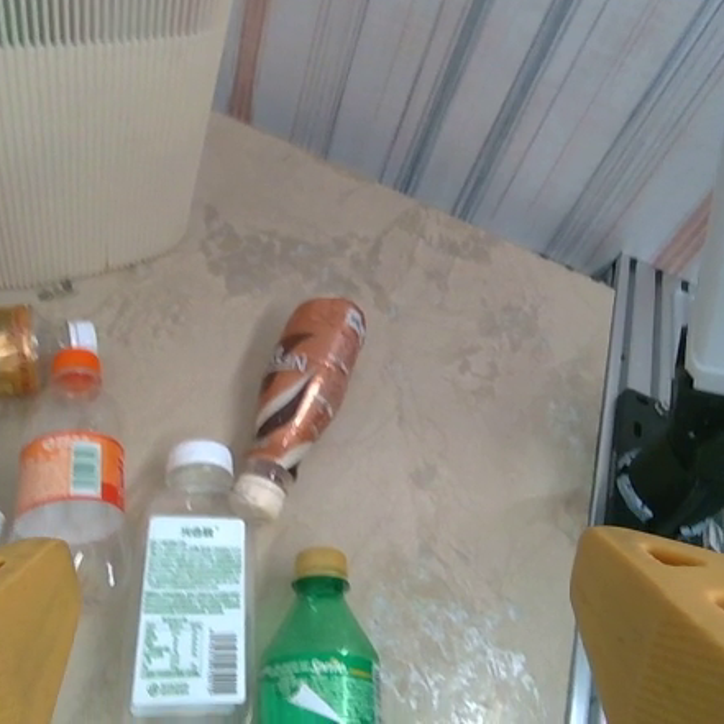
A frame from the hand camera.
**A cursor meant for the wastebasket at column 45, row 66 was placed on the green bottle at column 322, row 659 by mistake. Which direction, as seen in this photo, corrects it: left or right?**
Left.

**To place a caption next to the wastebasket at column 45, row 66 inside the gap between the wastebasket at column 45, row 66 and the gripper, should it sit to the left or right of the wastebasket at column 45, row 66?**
Right.

